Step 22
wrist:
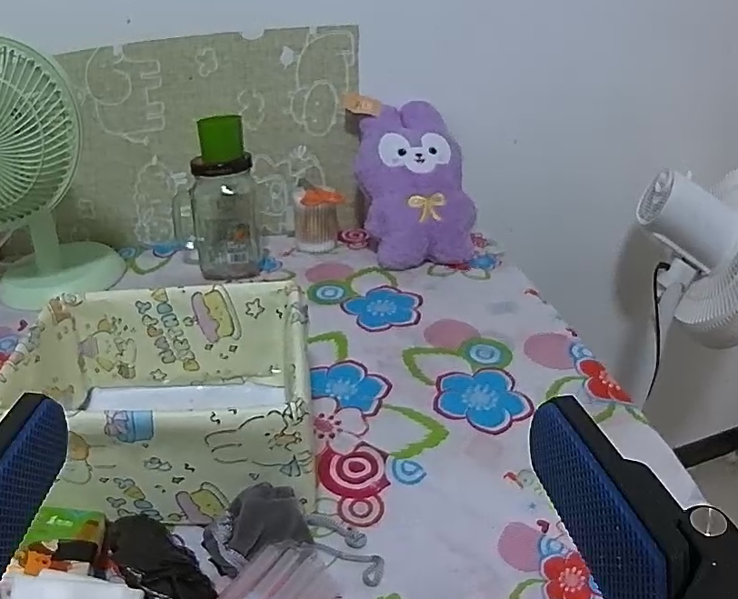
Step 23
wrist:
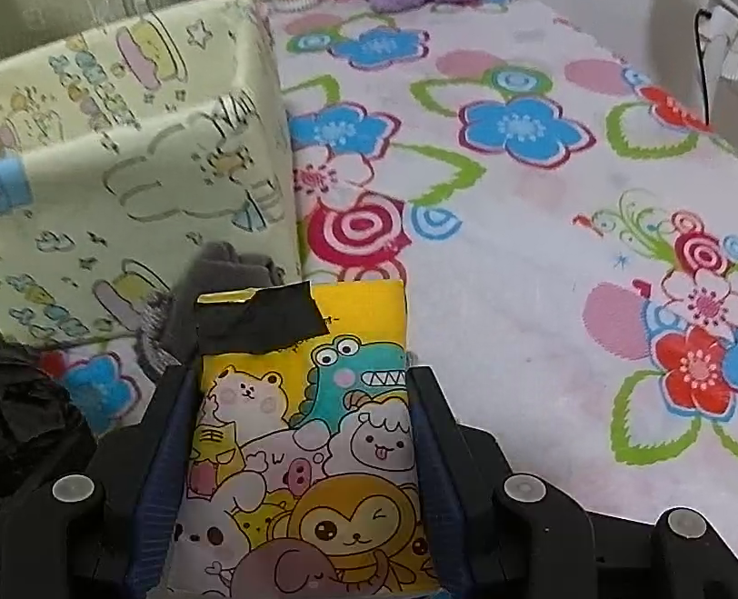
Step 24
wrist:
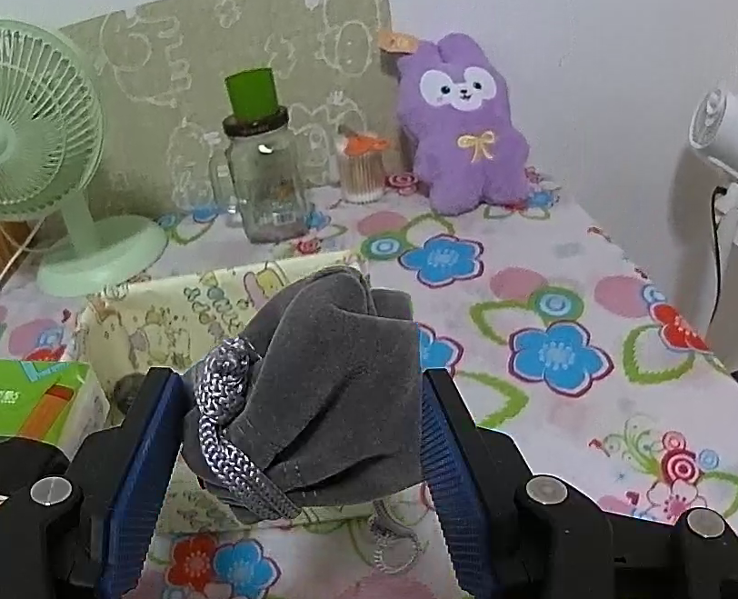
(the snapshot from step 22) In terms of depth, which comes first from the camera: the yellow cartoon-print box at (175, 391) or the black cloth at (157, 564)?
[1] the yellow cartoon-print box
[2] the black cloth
[2]

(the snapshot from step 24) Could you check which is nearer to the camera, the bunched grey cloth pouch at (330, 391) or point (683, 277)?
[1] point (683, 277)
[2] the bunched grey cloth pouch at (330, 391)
[2]

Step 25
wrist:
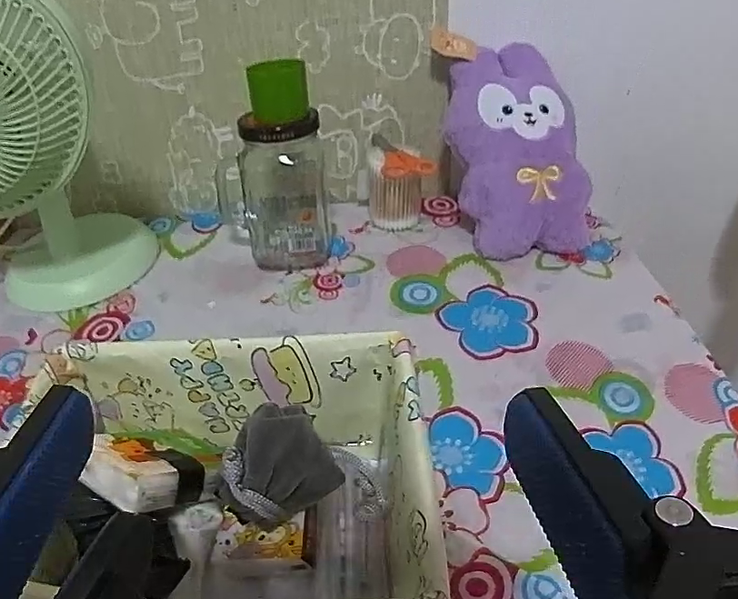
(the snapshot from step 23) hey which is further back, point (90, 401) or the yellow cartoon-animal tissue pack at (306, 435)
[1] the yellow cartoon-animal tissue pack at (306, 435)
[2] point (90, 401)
[2]

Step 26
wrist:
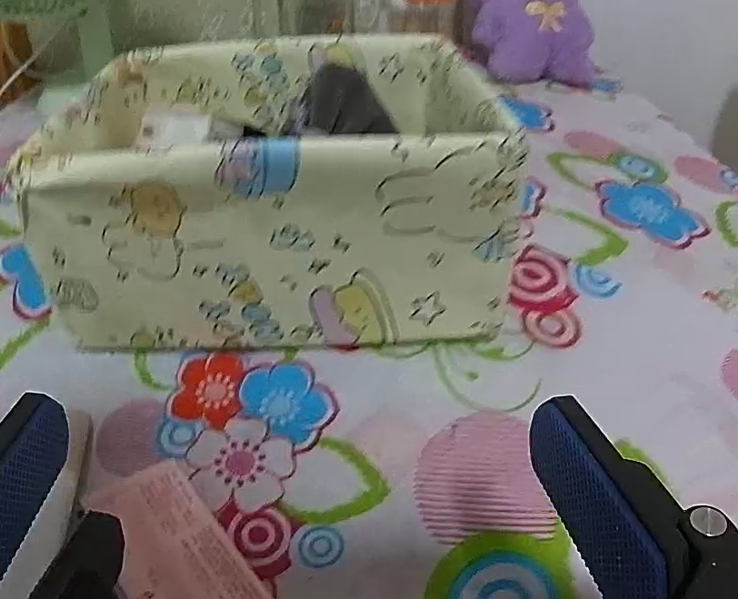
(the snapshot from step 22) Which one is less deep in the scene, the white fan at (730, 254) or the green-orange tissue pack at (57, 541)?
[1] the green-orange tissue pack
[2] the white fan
[1]

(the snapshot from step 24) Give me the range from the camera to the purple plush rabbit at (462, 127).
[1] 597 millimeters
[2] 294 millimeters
[1]

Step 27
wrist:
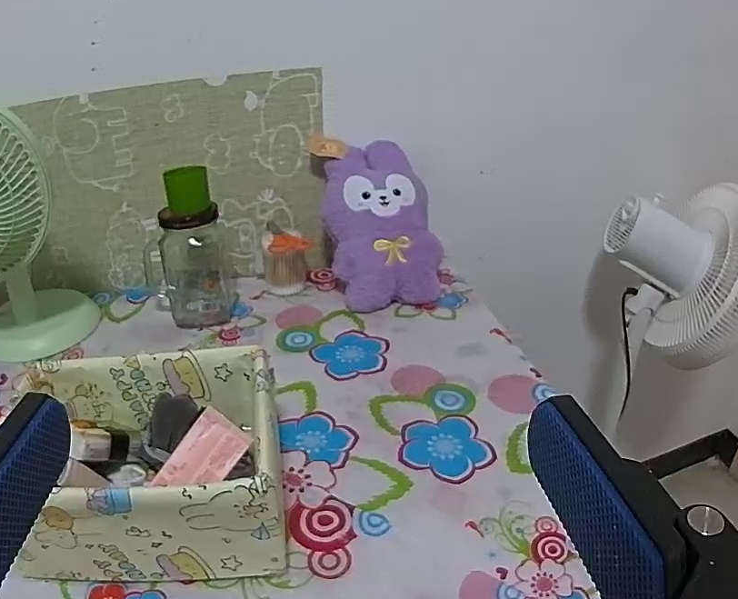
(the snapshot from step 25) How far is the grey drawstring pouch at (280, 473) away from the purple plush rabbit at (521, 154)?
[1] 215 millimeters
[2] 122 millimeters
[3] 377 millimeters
[3]

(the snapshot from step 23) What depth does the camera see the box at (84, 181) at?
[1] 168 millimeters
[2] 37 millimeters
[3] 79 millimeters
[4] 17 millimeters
[1]

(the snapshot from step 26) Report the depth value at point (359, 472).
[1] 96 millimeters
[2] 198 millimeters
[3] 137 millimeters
[2]

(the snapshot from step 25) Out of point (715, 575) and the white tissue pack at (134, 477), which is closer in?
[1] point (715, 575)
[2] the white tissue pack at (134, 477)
[1]

